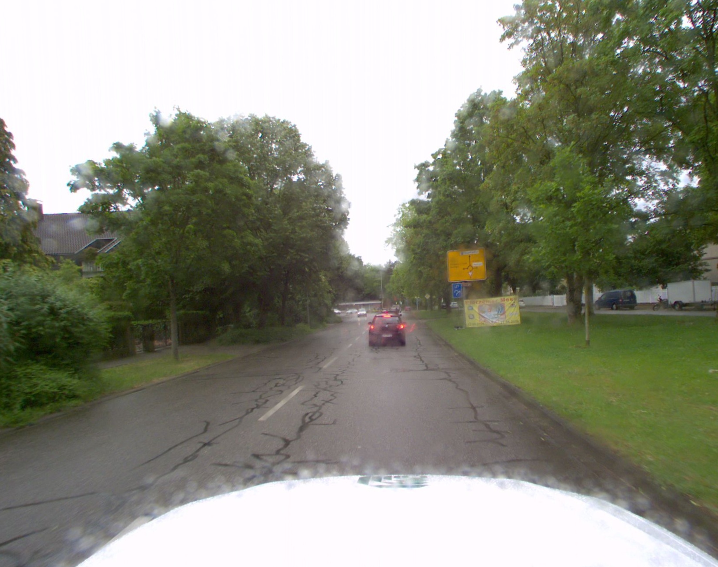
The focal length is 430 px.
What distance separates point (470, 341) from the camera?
17132 millimetres

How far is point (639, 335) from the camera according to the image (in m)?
14.0

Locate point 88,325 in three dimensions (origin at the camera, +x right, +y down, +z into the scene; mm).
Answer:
(-5785, 914, 9585)

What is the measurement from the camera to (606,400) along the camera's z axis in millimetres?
5694

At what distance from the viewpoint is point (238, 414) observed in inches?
266

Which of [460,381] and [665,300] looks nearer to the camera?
[460,381]

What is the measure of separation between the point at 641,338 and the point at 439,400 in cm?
958

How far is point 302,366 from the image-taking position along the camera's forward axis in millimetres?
12878

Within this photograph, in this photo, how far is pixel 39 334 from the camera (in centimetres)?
873

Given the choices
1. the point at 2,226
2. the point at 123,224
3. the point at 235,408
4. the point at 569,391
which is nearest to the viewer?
the point at 569,391

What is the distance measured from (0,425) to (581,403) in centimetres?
889

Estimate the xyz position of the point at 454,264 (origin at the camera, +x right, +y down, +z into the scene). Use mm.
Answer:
(6331, -1164, 27858)

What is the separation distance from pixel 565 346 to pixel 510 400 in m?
6.17

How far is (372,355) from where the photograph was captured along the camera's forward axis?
1565cm

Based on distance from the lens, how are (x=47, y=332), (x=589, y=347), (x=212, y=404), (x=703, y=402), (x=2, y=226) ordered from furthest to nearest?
(x=2, y=226) > (x=589, y=347) > (x=47, y=332) > (x=212, y=404) > (x=703, y=402)

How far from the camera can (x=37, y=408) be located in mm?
7934

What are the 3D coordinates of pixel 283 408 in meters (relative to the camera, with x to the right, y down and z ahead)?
(-1.22, 2.03, 7.00)

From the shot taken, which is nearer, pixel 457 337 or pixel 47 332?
pixel 47 332

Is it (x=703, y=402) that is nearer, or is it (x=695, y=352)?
(x=703, y=402)

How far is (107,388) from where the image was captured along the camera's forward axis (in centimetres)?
1011

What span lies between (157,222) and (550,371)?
12444 millimetres

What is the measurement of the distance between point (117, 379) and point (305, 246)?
39.3 ft

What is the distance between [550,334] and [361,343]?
8.93m
